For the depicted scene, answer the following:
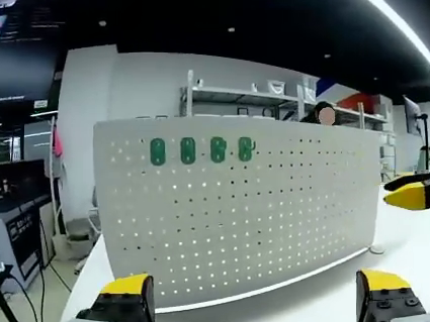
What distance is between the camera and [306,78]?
282.1 cm

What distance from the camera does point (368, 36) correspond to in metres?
2.136

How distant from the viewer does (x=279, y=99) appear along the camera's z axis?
2737 millimetres

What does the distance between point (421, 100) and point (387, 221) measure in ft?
19.934

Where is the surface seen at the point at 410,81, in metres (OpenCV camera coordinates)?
(4.144, -1.919, 2.990)

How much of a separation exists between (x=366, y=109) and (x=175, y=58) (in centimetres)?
421.8

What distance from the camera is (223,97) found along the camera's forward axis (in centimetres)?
266.1

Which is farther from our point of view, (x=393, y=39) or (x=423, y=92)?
(x=423, y=92)

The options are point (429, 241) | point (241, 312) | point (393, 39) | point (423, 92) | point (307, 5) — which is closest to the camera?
point (241, 312)

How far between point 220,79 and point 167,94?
0.809m

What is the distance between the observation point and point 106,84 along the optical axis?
7.876 ft

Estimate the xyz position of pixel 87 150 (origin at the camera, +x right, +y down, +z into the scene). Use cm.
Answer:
(-157.9, -15.9, 230.0)

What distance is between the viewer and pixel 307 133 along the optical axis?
16.73 inches

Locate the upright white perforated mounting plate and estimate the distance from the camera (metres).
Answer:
(261, 220), 0.400 metres

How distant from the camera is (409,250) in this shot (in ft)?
1.351

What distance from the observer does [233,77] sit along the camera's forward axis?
121.72 inches

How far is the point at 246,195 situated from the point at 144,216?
189mm

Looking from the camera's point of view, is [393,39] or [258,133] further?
[393,39]
